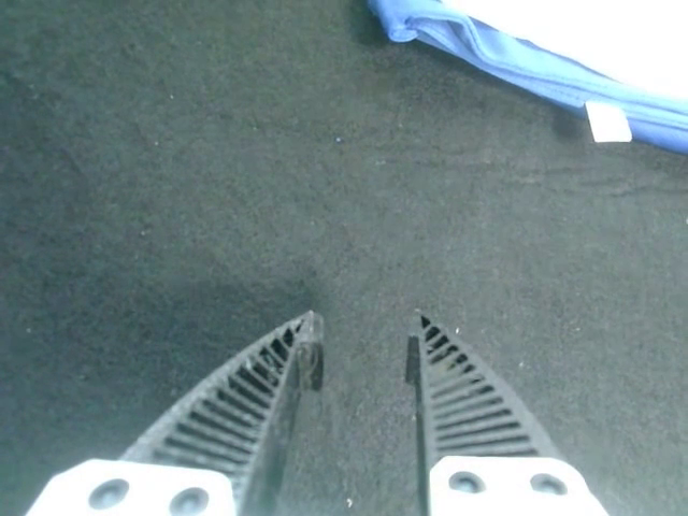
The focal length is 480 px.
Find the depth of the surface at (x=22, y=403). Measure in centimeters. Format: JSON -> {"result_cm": 14.5}
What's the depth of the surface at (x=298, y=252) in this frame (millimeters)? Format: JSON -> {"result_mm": 177}
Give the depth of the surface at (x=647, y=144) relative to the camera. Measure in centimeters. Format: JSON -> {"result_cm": 22.7}
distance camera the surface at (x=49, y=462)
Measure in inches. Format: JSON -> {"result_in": 5.6}
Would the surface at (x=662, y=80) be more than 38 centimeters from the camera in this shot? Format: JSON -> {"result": false}
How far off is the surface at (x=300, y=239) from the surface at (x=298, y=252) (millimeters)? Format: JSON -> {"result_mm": 5}
